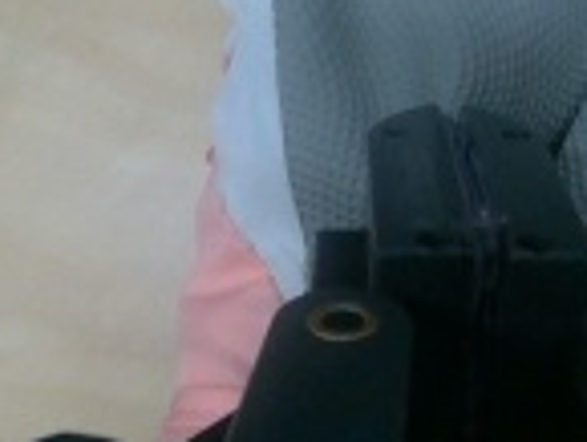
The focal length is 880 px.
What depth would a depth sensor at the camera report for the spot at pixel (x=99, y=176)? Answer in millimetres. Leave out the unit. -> 265
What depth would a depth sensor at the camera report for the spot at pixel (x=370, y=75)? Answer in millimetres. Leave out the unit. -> 135
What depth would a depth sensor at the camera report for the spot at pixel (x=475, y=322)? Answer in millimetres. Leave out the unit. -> 81
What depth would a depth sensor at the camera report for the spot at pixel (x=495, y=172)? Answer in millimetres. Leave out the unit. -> 91
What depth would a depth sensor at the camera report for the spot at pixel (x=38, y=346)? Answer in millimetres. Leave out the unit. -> 244
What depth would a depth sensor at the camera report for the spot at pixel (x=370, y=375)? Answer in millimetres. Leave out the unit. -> 66
